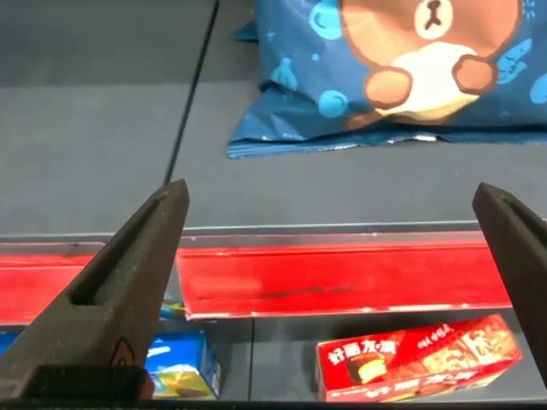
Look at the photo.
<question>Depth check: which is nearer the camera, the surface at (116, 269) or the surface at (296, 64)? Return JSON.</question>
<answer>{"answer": "surface at (116, 269)"}</answer>
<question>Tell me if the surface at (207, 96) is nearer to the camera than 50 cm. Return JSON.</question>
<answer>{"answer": true}</answer>
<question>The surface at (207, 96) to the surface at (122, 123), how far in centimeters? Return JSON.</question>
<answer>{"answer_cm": 5.9}</answer>
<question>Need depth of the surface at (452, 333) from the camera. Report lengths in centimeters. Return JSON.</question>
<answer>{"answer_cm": 44.3}</answer>
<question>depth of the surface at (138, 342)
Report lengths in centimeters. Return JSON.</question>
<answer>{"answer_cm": 8.8}</answer>
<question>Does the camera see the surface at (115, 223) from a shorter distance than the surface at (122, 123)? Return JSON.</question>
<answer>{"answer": true}</answer>
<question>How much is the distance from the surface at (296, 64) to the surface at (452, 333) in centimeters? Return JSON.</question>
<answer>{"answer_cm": 40.2}</answer>
